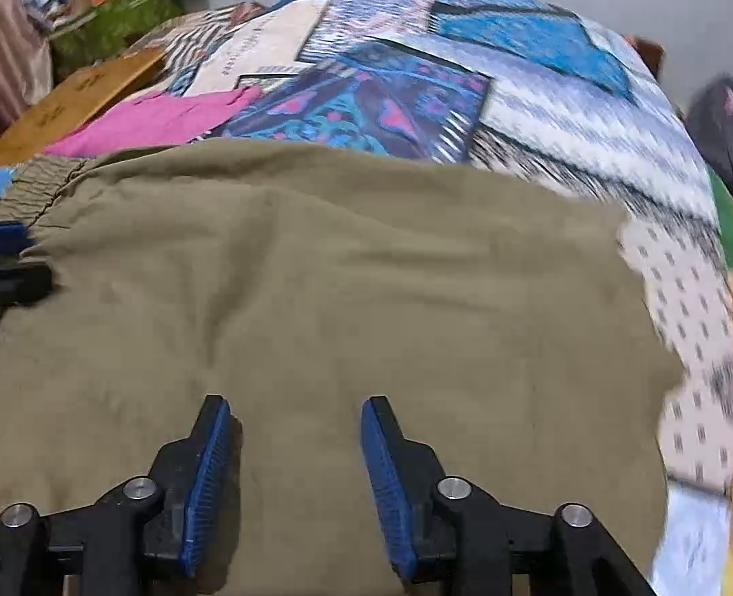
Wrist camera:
Q: The folded pink garment at <170, 121> is how far from the camera? Answer in mm.
A: 388 mm
Q: Between the gathered elastic waistband at <34, 185> and pixel <54, 79>, which is at greater depth?
A: pixel <54, 79>
Q: What's the depth of pixel <576, 156> in this frame? Answer in mm.
A: 291 mm
Q: From where this photo was taken, how far away is pixel <508, 441>? Answer in mm.
A: 134 mm
